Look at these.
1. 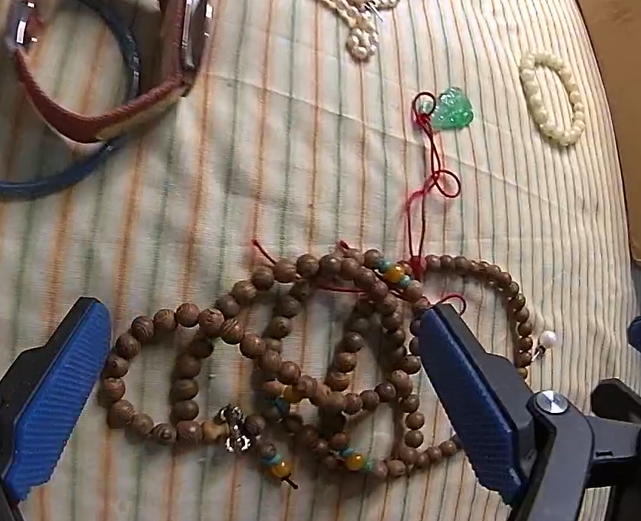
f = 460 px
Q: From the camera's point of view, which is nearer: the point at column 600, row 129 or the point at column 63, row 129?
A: Pretty sure it's the point at column 63, row 129.
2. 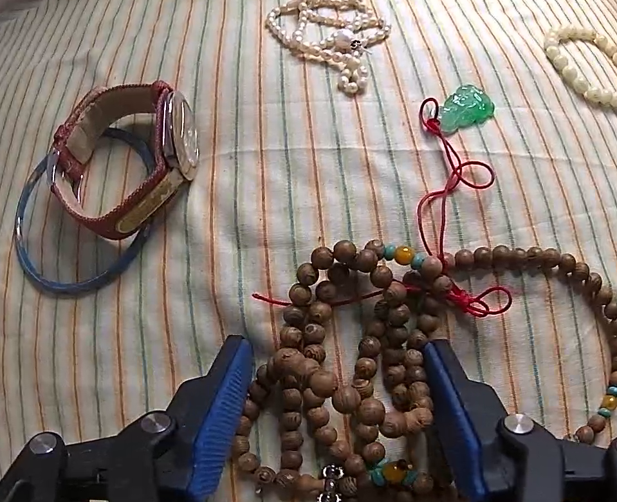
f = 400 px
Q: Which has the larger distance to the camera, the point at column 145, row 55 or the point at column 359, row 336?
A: That's the point at column 145, row 55.
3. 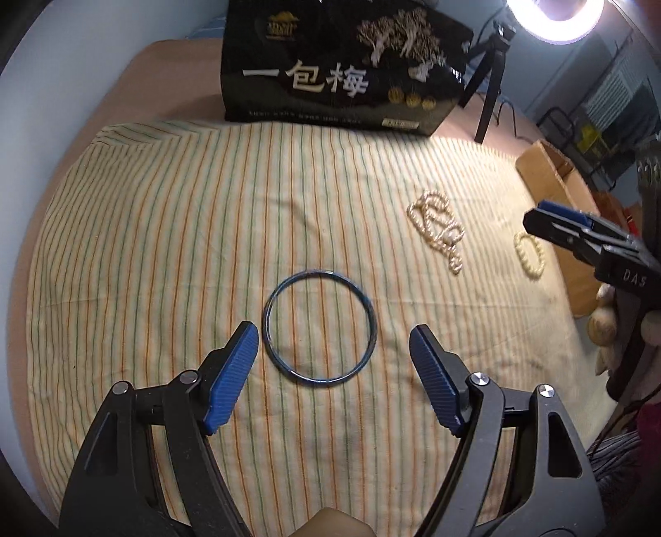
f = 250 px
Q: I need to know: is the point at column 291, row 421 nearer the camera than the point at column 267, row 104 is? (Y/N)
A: Y
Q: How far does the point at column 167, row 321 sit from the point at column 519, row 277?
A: It's about 11.7 inches.
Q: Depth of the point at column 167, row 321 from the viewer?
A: 4.9 inches from the camera.
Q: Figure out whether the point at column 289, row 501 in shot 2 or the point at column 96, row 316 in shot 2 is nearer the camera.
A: It looks like the point at column 289, row 501 in shot 2 is nearer.
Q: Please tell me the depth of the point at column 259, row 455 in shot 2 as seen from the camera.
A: Roughly 4.2 inches.
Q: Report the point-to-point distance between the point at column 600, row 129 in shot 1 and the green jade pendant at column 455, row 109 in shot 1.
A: roughly 5.7 inches
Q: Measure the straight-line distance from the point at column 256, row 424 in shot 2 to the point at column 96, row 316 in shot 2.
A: They're about 2.6 inches apart.
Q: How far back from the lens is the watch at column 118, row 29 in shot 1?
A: The depth is 4.5 inches.
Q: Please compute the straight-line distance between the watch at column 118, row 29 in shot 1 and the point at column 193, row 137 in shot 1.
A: approx 1.7 inches
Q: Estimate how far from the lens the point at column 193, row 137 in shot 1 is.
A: 4.9 inches from the camera.
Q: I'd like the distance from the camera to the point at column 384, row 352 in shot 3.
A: Depth: 5.9 inches.
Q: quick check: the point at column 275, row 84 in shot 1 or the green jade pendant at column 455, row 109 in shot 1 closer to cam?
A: the point at column 275, row 84 in shot 1
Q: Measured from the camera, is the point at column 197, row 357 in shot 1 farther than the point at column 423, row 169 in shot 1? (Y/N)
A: N
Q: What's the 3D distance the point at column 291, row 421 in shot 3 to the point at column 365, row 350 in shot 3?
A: Around 2.4 inches.
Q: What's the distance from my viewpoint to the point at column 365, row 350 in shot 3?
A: I'd estimate 5.9 inches.
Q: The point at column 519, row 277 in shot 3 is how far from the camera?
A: The camera is 8.1 inches from the point at column 519, row 277 in shot 3.
